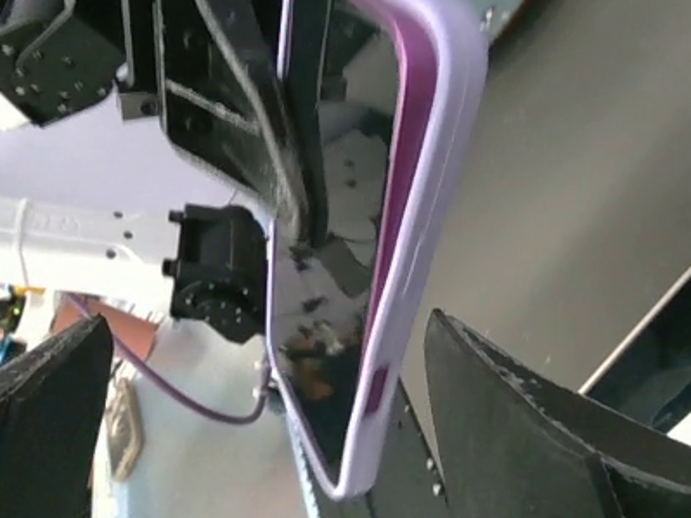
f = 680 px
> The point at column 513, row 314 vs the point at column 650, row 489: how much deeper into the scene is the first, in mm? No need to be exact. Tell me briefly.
Roughly 354 mm.
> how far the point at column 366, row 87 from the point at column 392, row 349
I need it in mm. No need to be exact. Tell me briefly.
Approximately 63 mm.
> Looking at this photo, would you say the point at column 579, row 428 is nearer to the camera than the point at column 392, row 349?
yes
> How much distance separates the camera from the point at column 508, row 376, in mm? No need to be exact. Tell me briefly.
Roughly 109 mm.
